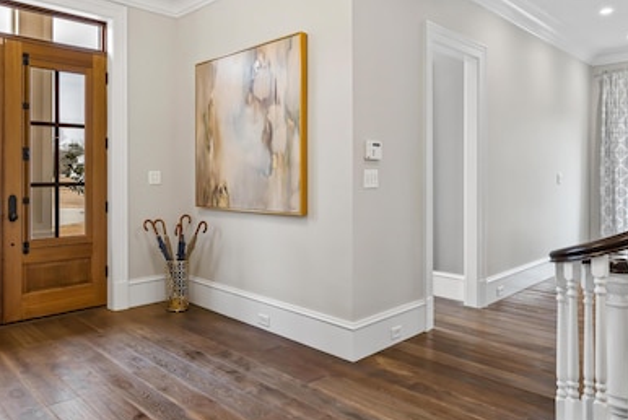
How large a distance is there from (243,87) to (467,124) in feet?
6.94

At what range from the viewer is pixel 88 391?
104 inches

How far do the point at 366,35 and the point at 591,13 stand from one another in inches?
133

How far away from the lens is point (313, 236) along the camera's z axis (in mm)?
3481

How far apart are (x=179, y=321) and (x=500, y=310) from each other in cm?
289

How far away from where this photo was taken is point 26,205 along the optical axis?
3.63 meters

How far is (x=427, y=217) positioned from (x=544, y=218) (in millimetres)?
2643

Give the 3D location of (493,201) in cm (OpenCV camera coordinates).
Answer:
(170, -10, 485)

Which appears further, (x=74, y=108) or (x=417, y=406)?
(x=74, y=108)

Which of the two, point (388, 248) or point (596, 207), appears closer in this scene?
point (388, 248)

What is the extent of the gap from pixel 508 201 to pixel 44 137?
4.43 m

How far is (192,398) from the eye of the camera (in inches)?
104

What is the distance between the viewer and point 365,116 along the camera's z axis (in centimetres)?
328

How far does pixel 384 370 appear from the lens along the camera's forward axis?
10.4 ft

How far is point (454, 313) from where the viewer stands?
4518 mm

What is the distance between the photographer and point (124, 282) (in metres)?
4.19

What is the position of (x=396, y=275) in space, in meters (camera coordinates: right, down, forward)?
(0.58, 0.47, 3.66)

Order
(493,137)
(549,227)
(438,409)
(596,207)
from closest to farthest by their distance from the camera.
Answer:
(438,409) → (493,137) → (549,227) → (596,207)

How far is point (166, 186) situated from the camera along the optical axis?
4509 mm

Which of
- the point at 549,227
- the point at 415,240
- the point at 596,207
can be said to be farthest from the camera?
the point at 596,207

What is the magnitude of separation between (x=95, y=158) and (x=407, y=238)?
2.73m

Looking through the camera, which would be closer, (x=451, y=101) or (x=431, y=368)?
(x=431, y=368)

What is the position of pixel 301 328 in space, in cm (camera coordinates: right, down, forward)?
(-11, 85, 357)
